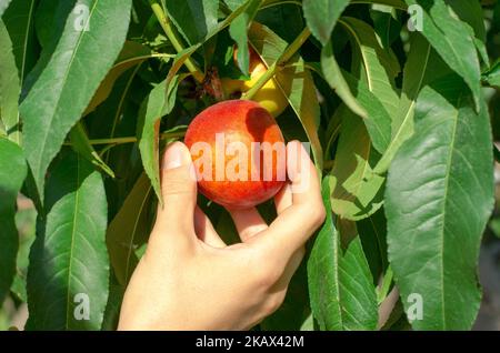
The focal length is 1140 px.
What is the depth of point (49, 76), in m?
0.64
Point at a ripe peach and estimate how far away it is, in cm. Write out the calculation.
Position in the image: (237, 153)
Edges: (218, 103), (256, 204)
Apparent span = sqrt((256 - 218)**2 + (204 - 103)**2) = 108 px
True span ~ 6.3 cm
Distance from the camera = focal length * true span / apparent span = 1140 * 6.3 / 108 = 66.5 cm
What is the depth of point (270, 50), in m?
0.69
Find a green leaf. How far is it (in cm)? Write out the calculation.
Position in the image: (441, 207)
Edges: (435, 329), (448, 78)
Apparent span = sqrt((448 - 435)**2 + (329 - 78)**2) = 251 px
True span ~ 13.8 cm
Distance from the camera = focal length * true span / apparent span = 1140 * 13.8 / 251 = 62.7 cm
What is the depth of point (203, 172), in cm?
67.7
